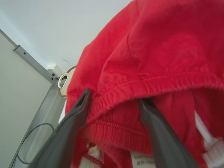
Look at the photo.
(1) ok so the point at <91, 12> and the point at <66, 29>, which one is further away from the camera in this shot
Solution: The point at <66, 29>
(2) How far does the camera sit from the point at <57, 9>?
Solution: ~44.2 centimetres
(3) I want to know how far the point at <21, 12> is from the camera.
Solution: ~47.6 centimetres
